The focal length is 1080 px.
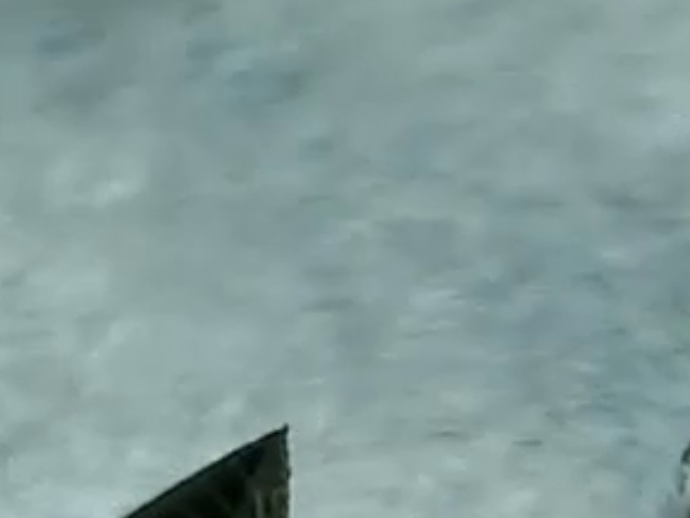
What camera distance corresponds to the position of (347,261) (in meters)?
0.186

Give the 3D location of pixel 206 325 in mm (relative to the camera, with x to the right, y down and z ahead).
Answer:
(-25, 12, 191)

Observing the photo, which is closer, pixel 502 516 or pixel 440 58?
pixel 440 58

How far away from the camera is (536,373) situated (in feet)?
0.639

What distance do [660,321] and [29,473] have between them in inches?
4.75

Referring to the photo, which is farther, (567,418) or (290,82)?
(567,418)

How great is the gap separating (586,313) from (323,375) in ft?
0.158

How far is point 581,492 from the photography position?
205 mm

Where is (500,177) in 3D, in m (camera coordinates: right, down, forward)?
(0.026, -0.013, 0.181)

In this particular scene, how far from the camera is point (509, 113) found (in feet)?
0.579

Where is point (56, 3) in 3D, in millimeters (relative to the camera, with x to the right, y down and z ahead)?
(-45, -40, 172)

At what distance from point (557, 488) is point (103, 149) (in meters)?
0.105

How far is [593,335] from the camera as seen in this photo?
192 millimetres

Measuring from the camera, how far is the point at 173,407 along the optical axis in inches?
7.78

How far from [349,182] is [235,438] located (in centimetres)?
5.4

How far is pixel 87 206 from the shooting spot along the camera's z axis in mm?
184

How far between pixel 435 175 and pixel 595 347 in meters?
0.044

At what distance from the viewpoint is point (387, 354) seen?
193 mm

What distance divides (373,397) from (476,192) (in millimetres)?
43

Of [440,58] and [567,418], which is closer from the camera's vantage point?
[440,58]

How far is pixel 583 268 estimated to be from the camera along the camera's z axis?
7.35 inches
